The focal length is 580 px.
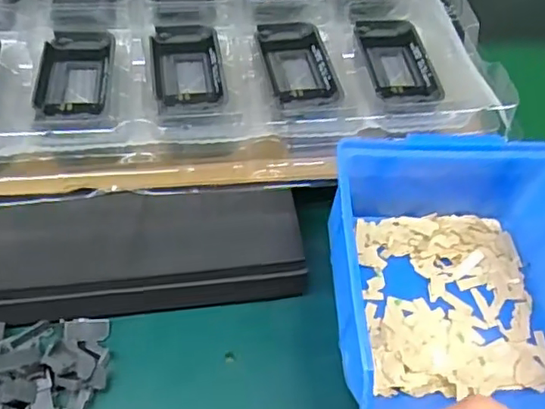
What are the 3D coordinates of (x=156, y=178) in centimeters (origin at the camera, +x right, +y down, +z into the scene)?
(-5.9, -1.3, 29.4)

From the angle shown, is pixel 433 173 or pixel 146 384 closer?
pixel 146 384

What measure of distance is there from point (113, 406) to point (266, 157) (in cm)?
14.0

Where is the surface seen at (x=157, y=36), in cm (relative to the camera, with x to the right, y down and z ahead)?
(-6.5, -9.5, 32.8)

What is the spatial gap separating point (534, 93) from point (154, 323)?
1576 mm

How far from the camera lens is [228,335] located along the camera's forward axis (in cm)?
29.5

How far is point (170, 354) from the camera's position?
28.7 centimetres

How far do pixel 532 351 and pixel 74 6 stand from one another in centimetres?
31.6

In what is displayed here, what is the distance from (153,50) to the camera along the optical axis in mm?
315

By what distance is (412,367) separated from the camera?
28.3 centimetres

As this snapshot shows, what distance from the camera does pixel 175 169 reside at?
0.962 feet

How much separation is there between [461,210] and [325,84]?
10.8cm

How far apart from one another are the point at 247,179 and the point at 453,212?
0.410ft

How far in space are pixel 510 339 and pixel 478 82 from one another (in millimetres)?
136

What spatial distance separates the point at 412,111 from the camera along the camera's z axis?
0.306m

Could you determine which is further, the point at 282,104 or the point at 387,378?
the point at 282,104

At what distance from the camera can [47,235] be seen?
283 mm

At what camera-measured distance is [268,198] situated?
300 mm

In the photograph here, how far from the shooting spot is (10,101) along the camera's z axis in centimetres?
28.8

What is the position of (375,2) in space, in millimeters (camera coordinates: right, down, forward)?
(65, -127, 367)
